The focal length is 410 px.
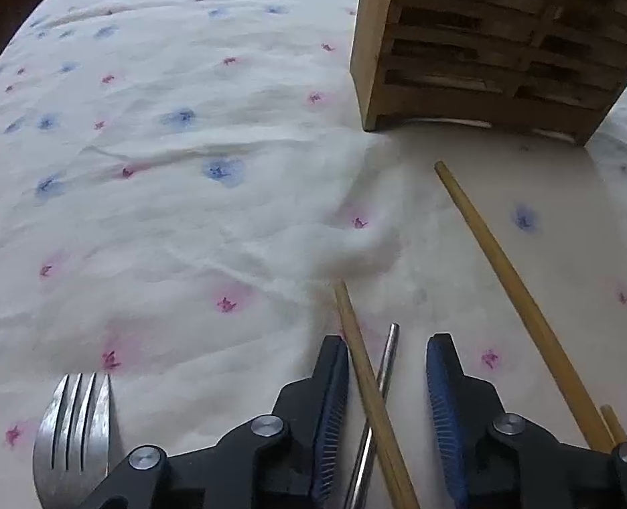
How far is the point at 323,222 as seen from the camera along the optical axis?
0.591 feet

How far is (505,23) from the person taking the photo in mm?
169

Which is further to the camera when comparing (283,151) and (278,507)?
(283,151)

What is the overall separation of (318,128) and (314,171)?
0.099 ft

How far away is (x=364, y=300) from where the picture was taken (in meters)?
0.165

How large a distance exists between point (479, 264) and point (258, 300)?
96mm

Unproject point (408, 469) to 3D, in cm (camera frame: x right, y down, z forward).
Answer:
(2.9, 7.3, 12.9)

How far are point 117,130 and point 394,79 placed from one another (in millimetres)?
146

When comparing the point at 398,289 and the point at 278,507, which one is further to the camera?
the point at 398,289

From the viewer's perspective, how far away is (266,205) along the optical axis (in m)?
0.182

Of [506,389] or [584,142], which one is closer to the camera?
[506,389]

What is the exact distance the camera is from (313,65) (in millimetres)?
243

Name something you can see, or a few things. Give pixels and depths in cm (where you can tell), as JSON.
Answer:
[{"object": "wooden slatted utensil holder", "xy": [507, 5], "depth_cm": 16.0}, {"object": "floral tablecloth", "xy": [145, 159], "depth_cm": 19.4}, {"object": "fork", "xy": [75, 437]}, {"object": "wooden chopstick", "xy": [380, 427], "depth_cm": 13.6}]

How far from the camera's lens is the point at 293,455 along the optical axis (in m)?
0.080

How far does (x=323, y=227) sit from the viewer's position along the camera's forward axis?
179mm

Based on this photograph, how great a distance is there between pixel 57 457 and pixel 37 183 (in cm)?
13.3

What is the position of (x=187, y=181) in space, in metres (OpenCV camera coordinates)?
(-0.058, -0.032, 0.188)

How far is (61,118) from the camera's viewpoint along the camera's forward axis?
209 mm
